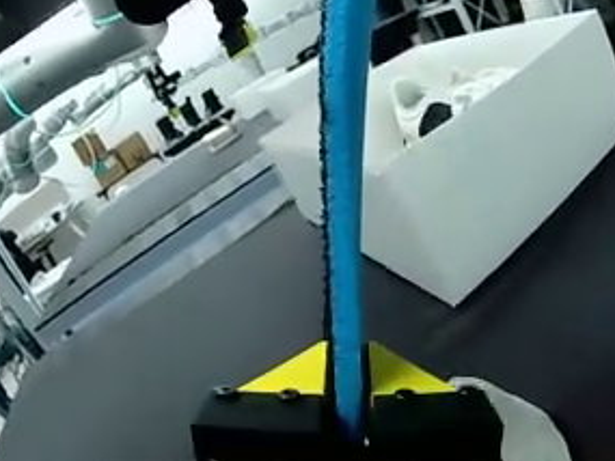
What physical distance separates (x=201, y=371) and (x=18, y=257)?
3.807 meters

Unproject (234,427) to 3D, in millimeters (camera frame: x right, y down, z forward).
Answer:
(-14, 37, 78)

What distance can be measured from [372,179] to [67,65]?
435 millimetres

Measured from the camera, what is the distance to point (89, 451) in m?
0.455

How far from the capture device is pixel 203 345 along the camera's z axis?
537mm

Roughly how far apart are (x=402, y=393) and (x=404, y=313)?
1.021ft

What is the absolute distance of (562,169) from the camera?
37.0cm

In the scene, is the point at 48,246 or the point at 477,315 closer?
the point at 477,315

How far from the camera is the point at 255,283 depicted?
0.611 m

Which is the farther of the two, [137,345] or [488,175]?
[137,345]

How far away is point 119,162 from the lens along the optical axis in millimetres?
4100

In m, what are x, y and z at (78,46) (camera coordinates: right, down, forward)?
(-0.301, -0.226, 0.496)

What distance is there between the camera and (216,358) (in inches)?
19.62

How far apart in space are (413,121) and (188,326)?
1.377 feet

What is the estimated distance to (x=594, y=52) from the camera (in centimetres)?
35.4

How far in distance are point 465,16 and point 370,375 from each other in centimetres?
420.1

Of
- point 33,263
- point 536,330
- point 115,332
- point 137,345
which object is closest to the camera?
point 536,330

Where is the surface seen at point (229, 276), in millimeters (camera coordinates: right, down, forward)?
(-117, 71, 674)

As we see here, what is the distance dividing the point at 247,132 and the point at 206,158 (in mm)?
212

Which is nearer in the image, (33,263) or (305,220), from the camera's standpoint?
(305,220)

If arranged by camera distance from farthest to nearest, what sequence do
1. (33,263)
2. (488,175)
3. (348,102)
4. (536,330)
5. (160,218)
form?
(33,263)
(160,218)
(488,175)
(536,330)
(348,102)

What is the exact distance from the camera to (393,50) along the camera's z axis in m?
3.321

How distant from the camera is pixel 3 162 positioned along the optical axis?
1447mm
